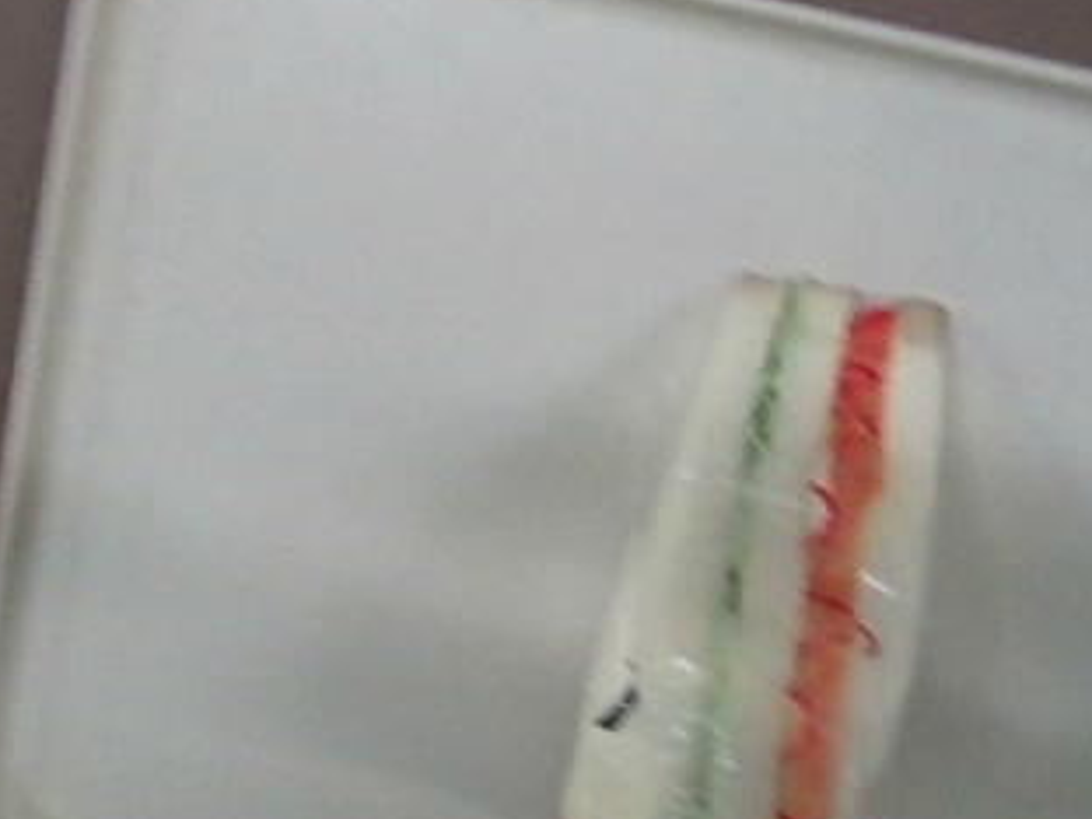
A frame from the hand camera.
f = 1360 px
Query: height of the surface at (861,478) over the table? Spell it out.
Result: eighteen millimetres
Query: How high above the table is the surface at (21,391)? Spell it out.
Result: zero millimetres
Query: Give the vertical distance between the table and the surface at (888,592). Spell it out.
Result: twenty-two millimetres
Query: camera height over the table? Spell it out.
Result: three hundred fifteen millimetres
